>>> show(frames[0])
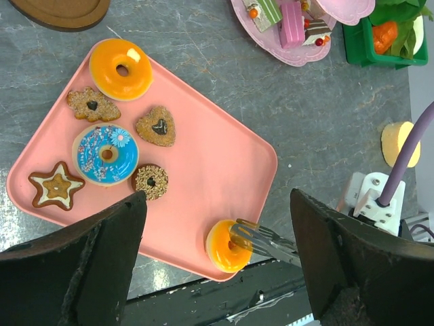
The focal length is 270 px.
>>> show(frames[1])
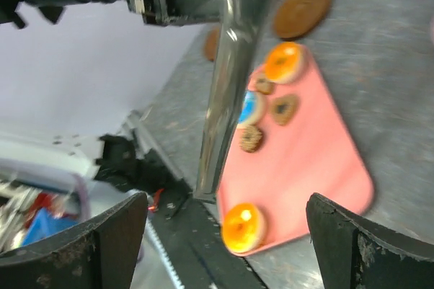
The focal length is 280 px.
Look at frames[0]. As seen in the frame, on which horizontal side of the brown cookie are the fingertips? Right.
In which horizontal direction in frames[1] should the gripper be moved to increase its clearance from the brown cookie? Left.
